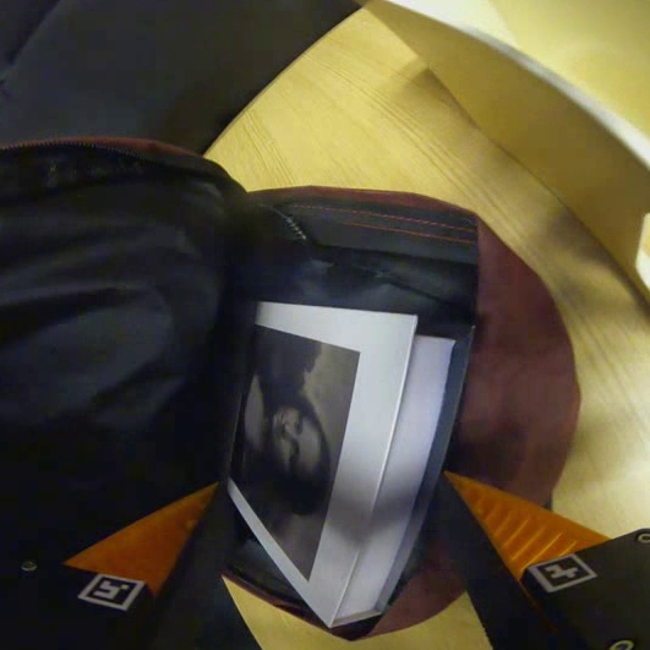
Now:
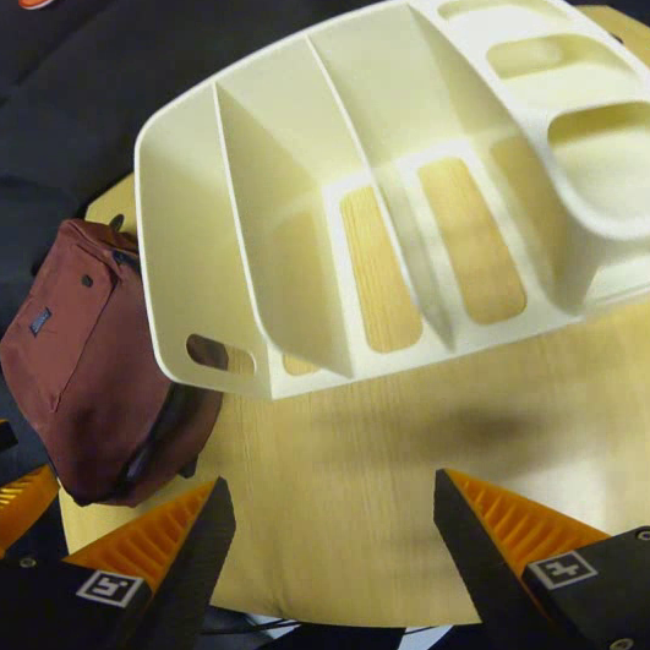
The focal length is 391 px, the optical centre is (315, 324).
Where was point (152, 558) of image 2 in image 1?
on the gripper
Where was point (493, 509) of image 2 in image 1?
on the gripper
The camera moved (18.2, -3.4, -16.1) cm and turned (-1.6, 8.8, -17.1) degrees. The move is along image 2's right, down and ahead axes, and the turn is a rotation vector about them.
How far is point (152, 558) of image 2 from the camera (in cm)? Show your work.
Same point in image 1: it moves with the camera, so can't triangulate
Depth ≈ 8.3 cm
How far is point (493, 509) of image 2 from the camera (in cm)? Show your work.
Same point in image 1: it moves with the camera, so can't triangulate
Depth ≈ 10.2 cm
